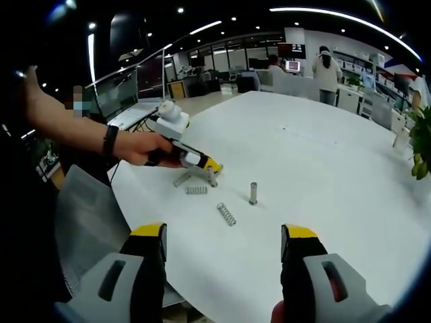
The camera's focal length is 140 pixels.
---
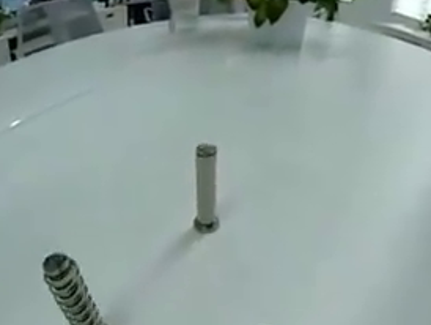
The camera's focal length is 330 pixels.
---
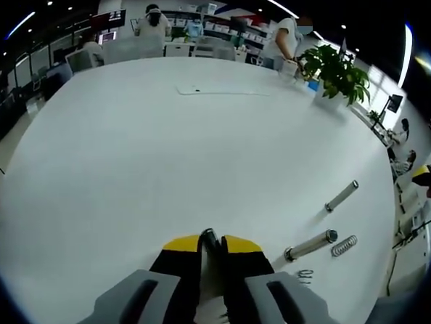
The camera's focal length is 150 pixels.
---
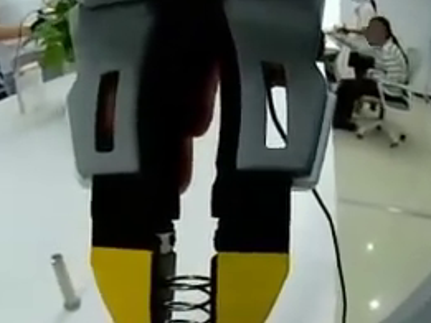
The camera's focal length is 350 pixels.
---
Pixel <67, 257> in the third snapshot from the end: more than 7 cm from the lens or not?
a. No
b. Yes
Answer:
b. Yes
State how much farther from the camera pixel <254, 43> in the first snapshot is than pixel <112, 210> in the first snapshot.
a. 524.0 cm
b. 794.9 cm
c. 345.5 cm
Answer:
c. 345.5 cm
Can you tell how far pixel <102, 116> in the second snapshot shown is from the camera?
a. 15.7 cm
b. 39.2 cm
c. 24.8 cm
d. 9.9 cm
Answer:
b. 39.2 cm
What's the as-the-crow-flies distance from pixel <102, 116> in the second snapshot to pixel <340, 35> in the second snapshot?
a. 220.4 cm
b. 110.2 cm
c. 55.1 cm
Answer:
b. 110.2 cm
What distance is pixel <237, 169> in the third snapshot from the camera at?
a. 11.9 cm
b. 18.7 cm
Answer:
b. 18.7 cm
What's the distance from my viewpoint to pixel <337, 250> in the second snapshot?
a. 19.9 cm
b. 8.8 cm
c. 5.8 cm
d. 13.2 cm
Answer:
a. 19.9 cm
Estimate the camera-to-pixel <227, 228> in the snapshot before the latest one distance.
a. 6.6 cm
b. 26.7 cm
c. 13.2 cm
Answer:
c. 13.2 cm
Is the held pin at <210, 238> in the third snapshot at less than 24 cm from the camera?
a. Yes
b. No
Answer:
a. Yes
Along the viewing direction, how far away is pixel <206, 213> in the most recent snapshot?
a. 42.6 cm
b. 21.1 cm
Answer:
a. 42.6 cm
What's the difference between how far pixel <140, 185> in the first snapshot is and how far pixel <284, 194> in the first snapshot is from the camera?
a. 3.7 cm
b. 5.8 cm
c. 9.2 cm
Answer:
c. 9.2 cm
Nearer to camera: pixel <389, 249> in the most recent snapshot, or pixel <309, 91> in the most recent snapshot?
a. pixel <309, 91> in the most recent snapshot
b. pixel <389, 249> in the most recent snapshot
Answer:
a. pixel <309, 91> in the most recent snapshot
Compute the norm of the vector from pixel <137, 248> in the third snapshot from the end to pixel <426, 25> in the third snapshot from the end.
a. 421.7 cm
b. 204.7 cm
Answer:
a. 421.7 cm
